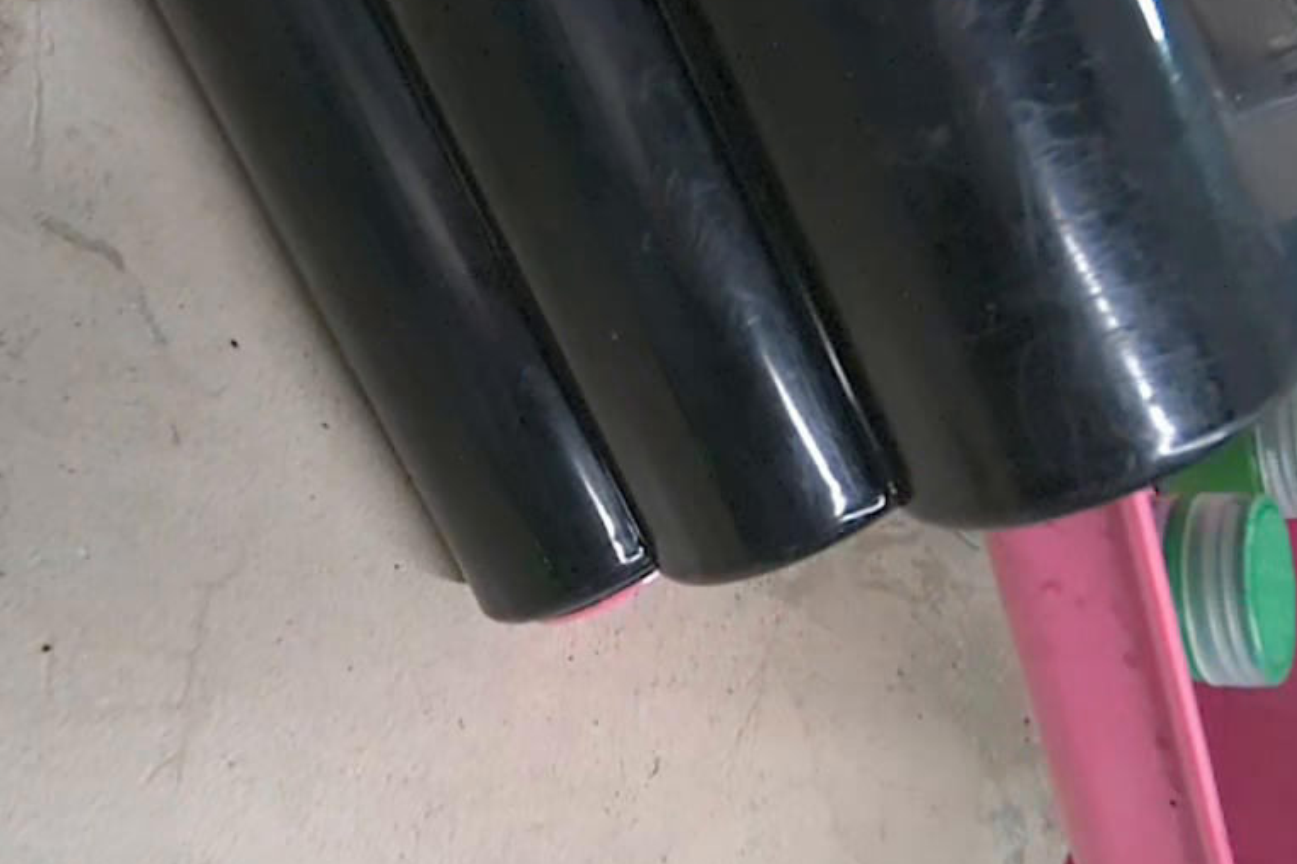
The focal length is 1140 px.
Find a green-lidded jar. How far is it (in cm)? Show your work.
Position in the image: (1229, 538)
Endpoints: (1229, 492), (1229, 686)
Apparent span = 686 − 492 = 194 px
True span ≈ 3.4 cm
Depth = focal length × true span / apparent span = 1140 × 3.4 / 194 = 20.0 cm
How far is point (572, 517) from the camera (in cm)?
23.2
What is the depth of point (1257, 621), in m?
0.207
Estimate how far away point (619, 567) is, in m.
0.234
